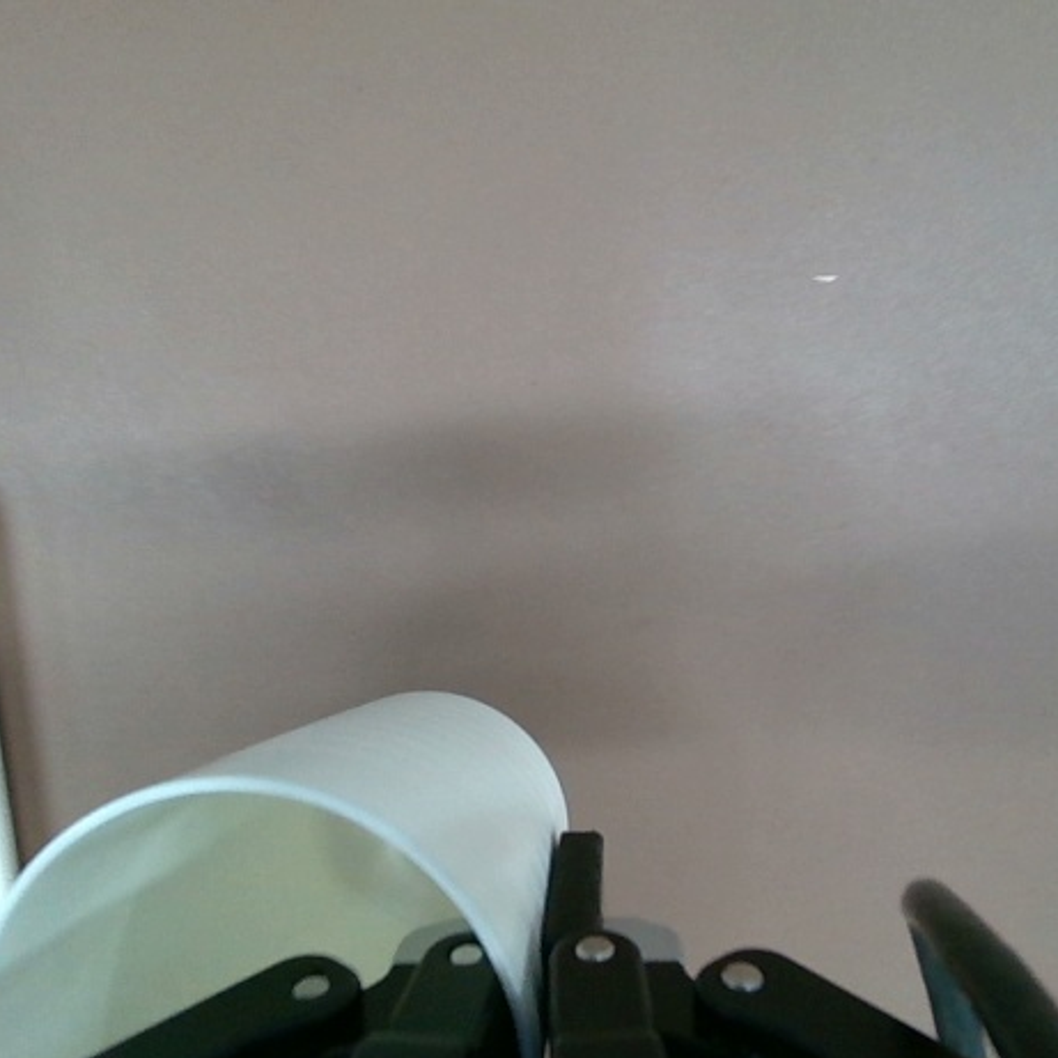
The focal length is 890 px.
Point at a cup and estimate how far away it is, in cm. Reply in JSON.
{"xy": [407, 813], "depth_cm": 11.7}
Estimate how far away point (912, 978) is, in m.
0.329
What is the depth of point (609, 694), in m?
0.324
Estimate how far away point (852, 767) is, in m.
0.319
